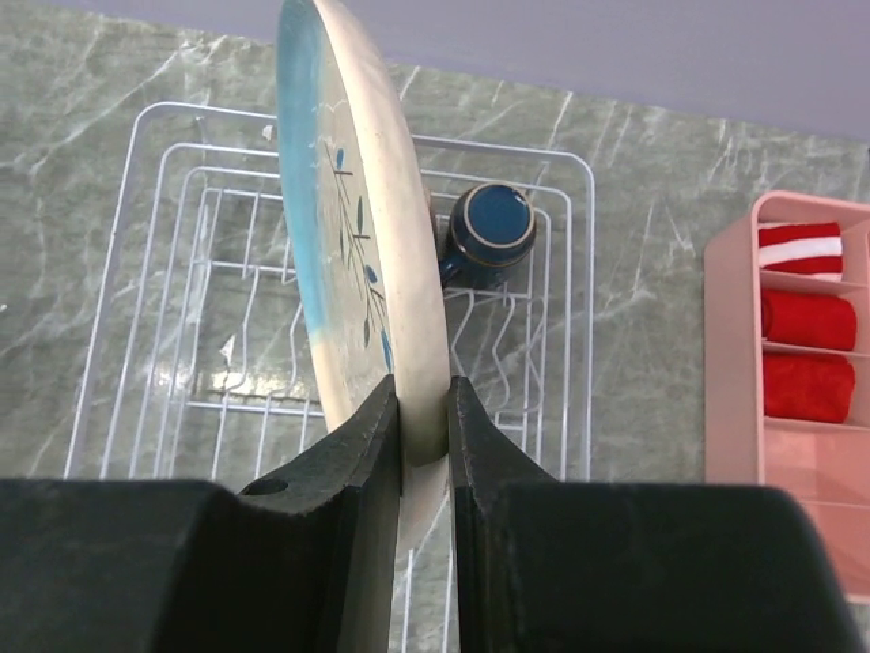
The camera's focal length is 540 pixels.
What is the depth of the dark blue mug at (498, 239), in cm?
38.1
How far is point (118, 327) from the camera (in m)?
0.424
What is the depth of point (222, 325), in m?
0.435
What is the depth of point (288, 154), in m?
0.264
